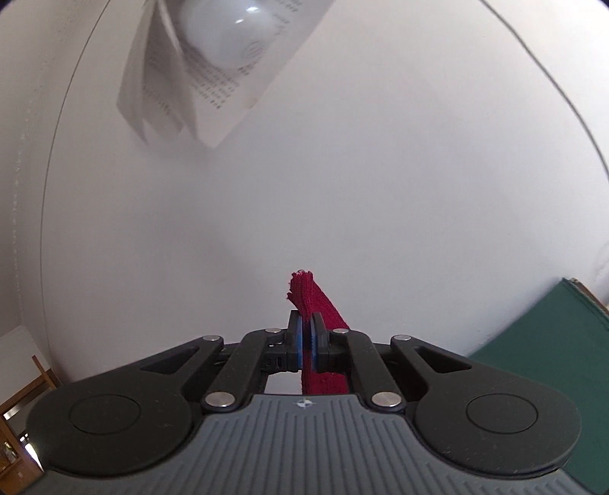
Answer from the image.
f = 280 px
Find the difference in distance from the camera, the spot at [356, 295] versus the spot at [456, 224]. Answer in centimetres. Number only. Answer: 6.5
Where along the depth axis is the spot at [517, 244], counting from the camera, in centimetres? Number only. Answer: 39.8
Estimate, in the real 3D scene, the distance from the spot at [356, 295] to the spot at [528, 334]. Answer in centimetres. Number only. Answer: 32.4
